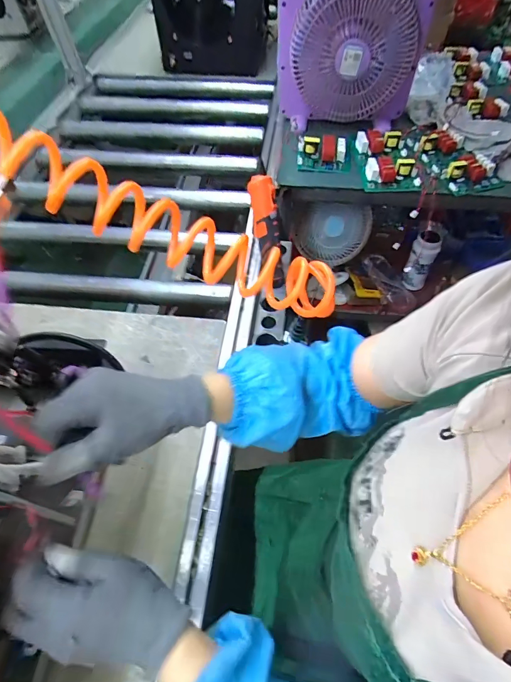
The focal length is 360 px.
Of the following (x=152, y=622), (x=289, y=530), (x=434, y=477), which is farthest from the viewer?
(x=289, y=530)

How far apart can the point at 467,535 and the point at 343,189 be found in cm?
75.2

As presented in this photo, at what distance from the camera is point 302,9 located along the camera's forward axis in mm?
746

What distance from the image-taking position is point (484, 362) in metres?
0.23

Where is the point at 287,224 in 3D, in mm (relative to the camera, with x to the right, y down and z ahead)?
(83, -293, 940)

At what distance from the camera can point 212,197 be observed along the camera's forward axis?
86.6 cm

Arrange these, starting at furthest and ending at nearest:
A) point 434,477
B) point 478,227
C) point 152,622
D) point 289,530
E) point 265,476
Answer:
point 478,227 → point 265,476 → point 289,530 → point 152,622 → point 434,477

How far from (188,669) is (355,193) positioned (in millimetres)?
839

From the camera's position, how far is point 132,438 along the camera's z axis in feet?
0.94

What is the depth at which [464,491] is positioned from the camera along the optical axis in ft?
0.69

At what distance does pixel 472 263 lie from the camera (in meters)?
1.24

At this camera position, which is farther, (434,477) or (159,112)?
(159,112)

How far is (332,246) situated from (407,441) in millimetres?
812

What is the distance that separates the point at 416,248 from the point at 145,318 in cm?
80.3

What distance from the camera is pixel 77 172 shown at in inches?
13.64

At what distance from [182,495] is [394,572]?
0.32 meters

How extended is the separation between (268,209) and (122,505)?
0.53 metres

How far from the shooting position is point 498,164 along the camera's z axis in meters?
0.79

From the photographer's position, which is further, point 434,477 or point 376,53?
point 376,53

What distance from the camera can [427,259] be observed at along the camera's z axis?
3.470ft

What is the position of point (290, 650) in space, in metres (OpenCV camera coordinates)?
(0.045, 0.394, 0.436)

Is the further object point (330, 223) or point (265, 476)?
point (330, 223)

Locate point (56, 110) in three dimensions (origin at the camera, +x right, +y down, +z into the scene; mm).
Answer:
(-590, -679, 1134)
